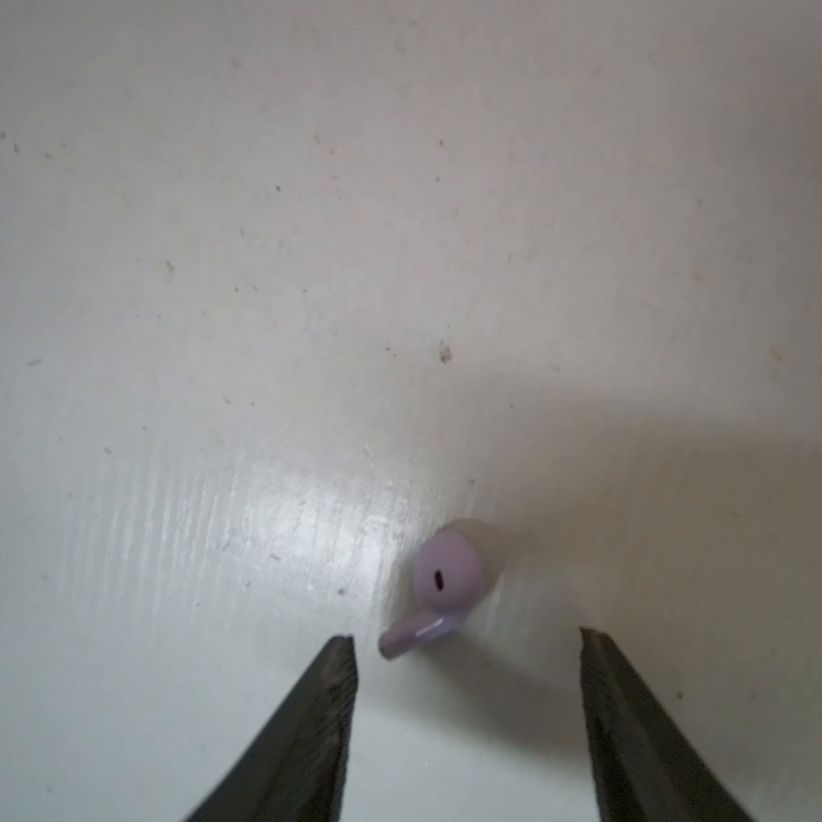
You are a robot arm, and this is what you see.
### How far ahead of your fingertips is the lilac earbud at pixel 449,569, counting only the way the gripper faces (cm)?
1.5

